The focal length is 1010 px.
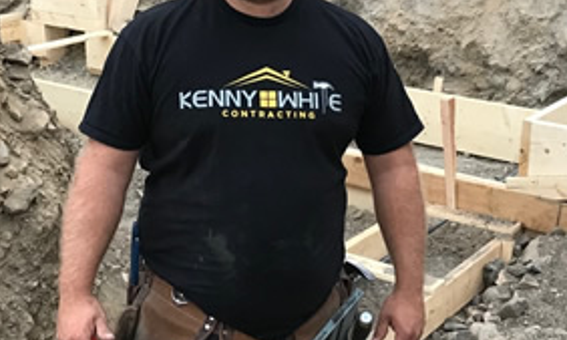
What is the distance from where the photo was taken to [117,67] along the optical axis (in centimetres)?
253

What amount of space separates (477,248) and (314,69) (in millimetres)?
3951

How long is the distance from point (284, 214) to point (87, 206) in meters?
0.51

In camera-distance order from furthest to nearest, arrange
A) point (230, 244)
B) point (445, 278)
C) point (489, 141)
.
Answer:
point (489, 141), point (445, 278), point (230, 244)

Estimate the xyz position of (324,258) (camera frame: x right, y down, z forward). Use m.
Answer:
(0.11, 0.24, 2.70)

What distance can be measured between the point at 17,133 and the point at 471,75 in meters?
4.52

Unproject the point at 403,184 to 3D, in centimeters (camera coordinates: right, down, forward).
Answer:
(34, 4, 291)

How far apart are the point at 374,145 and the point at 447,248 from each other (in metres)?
3.64

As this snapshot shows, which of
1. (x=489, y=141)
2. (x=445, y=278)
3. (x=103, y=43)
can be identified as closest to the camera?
(x=445, y=278)

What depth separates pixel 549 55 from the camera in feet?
26.5

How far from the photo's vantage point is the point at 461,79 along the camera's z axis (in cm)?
850

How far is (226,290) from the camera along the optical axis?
261cm

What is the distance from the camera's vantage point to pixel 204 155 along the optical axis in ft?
8.36

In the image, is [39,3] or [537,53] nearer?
[537,53]

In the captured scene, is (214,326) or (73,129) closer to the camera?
(214,326)

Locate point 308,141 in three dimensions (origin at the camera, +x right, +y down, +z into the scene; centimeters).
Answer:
(6, -7, 258)

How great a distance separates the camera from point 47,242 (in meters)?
4.75

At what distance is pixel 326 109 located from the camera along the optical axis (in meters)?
2.58

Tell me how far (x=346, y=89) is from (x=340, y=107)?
53mm

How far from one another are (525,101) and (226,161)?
5.96 m

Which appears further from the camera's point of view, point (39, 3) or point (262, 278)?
point (39, 3)

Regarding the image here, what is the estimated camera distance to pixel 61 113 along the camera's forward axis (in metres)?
8.16

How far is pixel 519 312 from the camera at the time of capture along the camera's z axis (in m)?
5.19
